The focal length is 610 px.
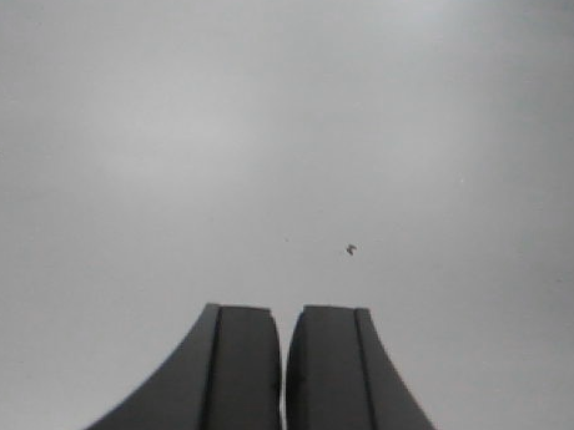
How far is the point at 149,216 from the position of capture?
3.615 feet

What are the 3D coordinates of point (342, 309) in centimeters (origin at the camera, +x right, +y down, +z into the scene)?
(1.0, 1.7, 11.0)

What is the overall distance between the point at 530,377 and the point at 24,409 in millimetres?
1306

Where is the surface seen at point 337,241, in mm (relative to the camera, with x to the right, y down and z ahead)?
(133, 69, 1622)

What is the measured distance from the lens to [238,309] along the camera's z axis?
109mm

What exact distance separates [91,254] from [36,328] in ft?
1.072

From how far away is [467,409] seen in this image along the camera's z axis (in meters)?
1.549

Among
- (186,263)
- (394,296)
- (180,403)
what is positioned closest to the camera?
(180,403)

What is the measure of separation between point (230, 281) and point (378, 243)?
2.489 ft

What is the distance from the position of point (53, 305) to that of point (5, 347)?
154mm

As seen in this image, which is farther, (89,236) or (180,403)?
(89,236)

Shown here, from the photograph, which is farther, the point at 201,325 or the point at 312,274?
the point at 312,274

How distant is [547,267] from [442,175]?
0.878 ft

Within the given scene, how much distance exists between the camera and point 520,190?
4.229ft

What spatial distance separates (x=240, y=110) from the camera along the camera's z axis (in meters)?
1.295

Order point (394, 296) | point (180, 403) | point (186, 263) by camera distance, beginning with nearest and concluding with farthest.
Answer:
point (180, 403) → point (186, 263) → point (394, 296)

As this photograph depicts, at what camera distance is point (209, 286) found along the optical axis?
6.049 feet

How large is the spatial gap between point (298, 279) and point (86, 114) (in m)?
0.910

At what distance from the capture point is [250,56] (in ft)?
4.502

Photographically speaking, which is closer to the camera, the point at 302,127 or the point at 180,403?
the point at 180,403

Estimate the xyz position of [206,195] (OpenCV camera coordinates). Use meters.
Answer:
(-0.152, -0.038, 1.158)

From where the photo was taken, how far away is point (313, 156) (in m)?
1.269

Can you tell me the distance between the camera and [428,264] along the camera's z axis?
1.181 metres
